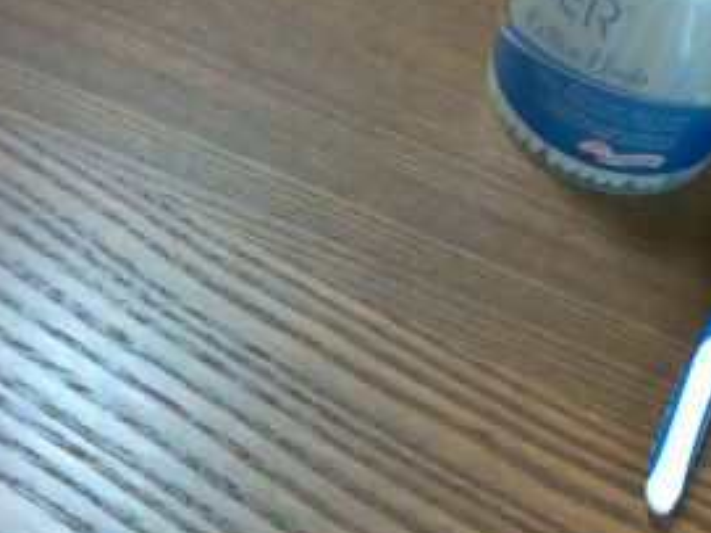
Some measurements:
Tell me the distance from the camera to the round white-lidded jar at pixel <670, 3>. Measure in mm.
184
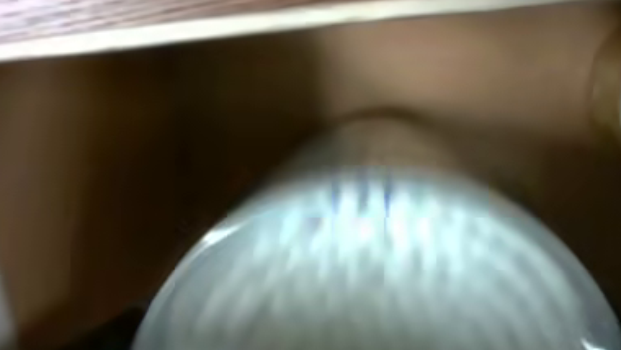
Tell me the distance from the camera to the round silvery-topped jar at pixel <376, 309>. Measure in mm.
71
